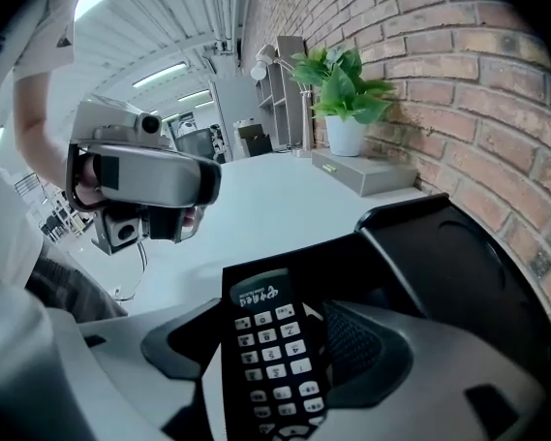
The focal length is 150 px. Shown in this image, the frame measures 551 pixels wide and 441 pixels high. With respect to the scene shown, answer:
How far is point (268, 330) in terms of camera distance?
0.265 feet

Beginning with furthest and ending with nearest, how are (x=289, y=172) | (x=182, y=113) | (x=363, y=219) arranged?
(x=182, y=113) → (x=289, y=172) → (x=363, y=219)

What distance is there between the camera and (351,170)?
0.289m

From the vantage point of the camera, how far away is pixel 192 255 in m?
0.207

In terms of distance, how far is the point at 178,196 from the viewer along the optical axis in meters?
0.063

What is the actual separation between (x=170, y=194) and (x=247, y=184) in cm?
35.1

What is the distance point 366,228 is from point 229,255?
0.170m

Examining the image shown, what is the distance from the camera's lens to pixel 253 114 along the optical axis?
1.625m

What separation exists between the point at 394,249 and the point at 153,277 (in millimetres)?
296

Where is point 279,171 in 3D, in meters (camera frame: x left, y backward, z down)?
(-0.013, -0.459, -0.158)

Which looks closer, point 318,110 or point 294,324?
point 294,324

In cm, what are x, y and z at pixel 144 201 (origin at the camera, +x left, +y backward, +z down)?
(6.9, -6.2, -1.1)

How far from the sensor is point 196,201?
6.7 cm

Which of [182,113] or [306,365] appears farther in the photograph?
[182,113]

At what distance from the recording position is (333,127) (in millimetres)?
318

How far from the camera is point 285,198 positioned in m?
0.308

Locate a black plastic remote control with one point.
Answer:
[270, 371]

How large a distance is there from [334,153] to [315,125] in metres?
0.469
